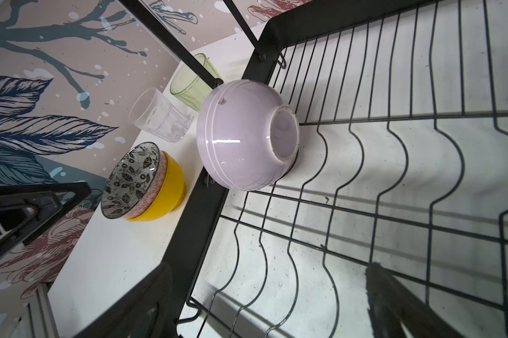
- For my lab report, what is the width of the lilac bowl @ (247, 130)?
- Approx. 9.7 cm
- Depth-wise, which is further back, the patterned bowl @ (136, 178) or the lilac bowl @ (247, 130)?
- The patterned bowl
- Based on this photo, what's the distance between the patterned bowl @ (136, 178) and the yellow bowl @ (171, 194)?
- Approx. 9.4 cm
